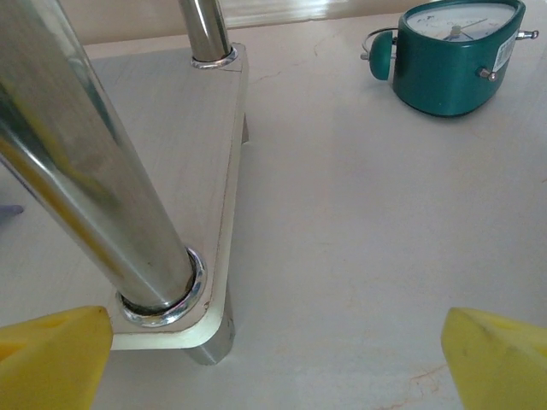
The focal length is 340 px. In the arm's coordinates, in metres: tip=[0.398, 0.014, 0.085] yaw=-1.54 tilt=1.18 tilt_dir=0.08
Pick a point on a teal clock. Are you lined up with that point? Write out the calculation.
Teal clock: at (453, 44)
Where the gripper would land if it went straight down: (293, 386)
Error right in the picture ≈ 0.110 m
Error up in the picture ≈ 0.179 m
Picture right, in the arm's axes = (cos(yaw), sin(yaw)) = (cos(-1.54), sin(-1.54)) = (0.031, -1.000)
Picture up, in the arm's axes = (-sin(yaw), cos(yaw)) = (1.000, 0.031)
Move = error right × picture right + error up × picture up = 0.110 × (0.031, -1.000) + 0.179 × (1.000, 0.031) = (0.182, -0.104) m
Target = tip + move = (0.398, 0.014) + (0.182, -0.104) = (0.580, -0.090) m
Distance to move = √(0.182² + (-0.104)²) = 0.210 m
Lined up (within 0.02 m)? 0.210 ≥ 0.02, so no
